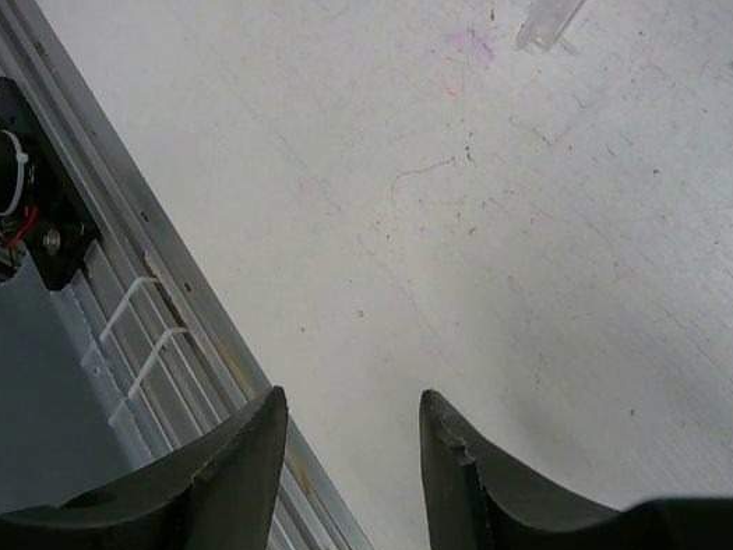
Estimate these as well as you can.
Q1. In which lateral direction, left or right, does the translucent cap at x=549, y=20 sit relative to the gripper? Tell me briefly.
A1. Right for the translucent cap at x=549, y=20.

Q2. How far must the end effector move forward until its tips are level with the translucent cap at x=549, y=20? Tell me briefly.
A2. 15.2 cm in the pointing direction.

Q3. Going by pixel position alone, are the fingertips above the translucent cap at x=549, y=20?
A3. No.

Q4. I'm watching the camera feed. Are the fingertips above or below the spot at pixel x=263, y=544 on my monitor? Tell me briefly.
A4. In the picture, the fingertips are above the spot at pixel x=263, y=544.

